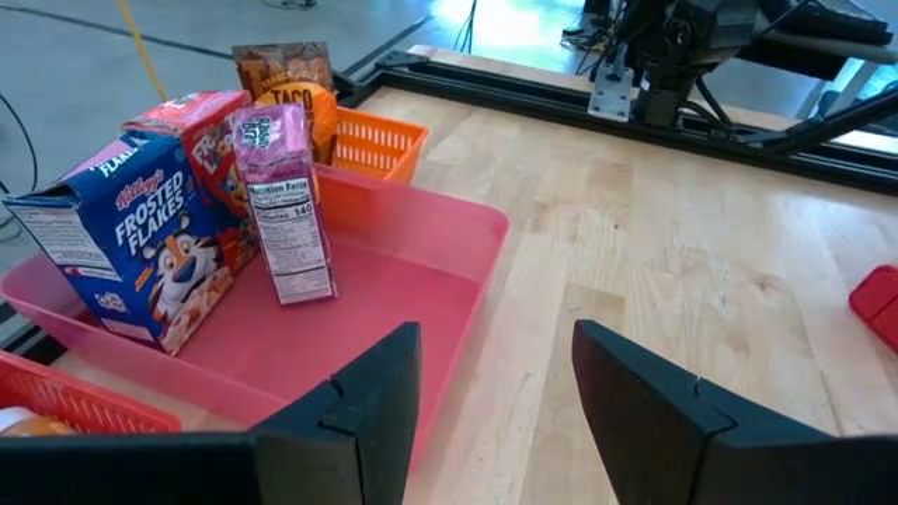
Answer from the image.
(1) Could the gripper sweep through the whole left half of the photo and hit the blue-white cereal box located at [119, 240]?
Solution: yes
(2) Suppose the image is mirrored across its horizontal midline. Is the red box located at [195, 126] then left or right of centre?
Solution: left
